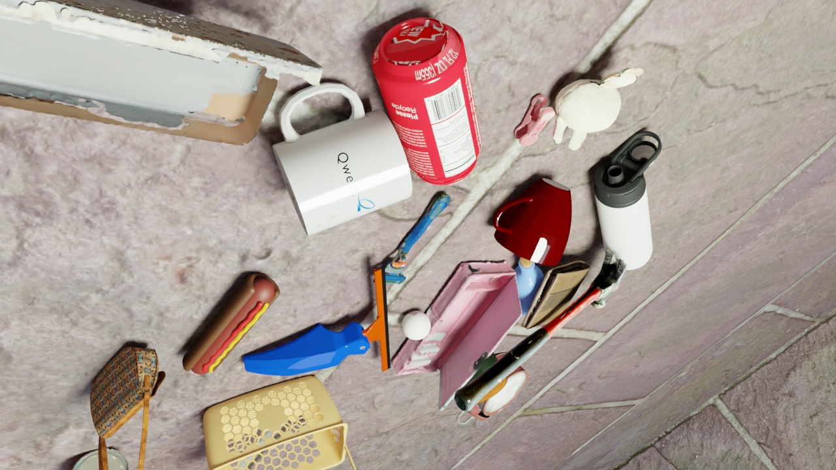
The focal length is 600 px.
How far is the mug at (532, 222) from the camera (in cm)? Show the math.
Edge pixels: (542, 178), (542, 265)
Real size ≈ 10.5 cm
Size in pixels = 265 − 178 = 87 px
Distance from the camera = focal length × real size / size in pixels = 600 × 10.5 / 87 = 72.4 cm
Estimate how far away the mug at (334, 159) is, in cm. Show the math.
Edge pixels: (311, 85), (362, 216)
Real size ≈ 12.1 cm
Size in pixels = √((362 − 311)² + (216 − 85)²) = 141 px
Distance from the camera = focal length × real size / size in pixels = 600 × 12.1 / 141 = 51.5 cm
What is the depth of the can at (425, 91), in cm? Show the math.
Edge pixels: (408, 19), (449, 184)
Real size ≈ 14.7 cm
Size in pixels = √((449 − 408)² + (184 − 19)²) = 170 px
Distance from the camera = focal length × real size / size in pixels = 600 × 14.7 / 170 = 51.9 cm
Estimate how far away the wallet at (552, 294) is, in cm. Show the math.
Edge pixels: (574, 261), (535, 326)
Real size ≈ 11.3 cm
Size in pixels = √((574 − 535)² + (326 − 261)²) = 76 px
Distance from the camera = focal length × real size / size in pixels = 600 × 11.3 / 76 = 89.2 cm
